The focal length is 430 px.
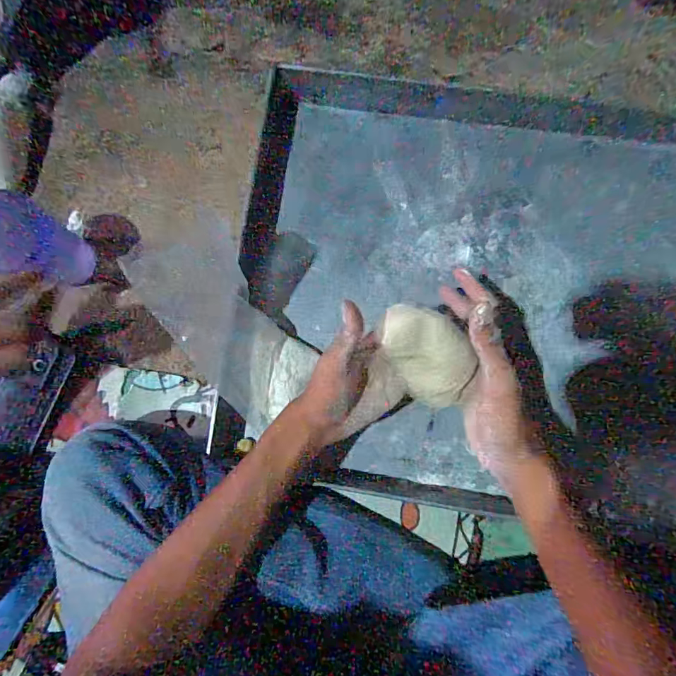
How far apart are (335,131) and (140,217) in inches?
9.48

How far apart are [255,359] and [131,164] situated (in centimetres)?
26.8

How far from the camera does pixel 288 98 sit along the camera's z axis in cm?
47.7

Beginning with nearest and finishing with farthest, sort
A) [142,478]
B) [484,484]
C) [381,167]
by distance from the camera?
[142,478], [484,484], [381,167]

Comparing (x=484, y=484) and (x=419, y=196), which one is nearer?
(x=484, y=484)

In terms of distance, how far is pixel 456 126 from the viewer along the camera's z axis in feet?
1.623

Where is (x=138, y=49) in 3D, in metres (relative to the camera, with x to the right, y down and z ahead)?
(-0.217, -0.310, 0.472)

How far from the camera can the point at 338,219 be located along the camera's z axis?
0.494 meters

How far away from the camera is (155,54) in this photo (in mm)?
477

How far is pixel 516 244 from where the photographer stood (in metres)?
0.486

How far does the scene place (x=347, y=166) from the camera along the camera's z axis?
1.623 ft

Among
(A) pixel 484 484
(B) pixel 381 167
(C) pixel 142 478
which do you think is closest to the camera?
(C) pixel 142 478

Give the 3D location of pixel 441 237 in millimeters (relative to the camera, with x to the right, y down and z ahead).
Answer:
(113, -109, 493)

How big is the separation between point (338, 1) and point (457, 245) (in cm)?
28.9

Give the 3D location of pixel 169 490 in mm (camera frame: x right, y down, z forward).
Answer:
(-146, 133, 361)

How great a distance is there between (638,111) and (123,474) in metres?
0.575

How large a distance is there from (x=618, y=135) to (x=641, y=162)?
0.035 meters

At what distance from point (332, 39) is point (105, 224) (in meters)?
0.321

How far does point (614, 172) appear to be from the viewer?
45.8cm

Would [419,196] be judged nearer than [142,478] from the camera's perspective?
No

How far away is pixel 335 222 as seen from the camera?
493 millimetres

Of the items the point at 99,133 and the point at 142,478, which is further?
the point at 99,133

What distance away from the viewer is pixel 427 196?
0.498m
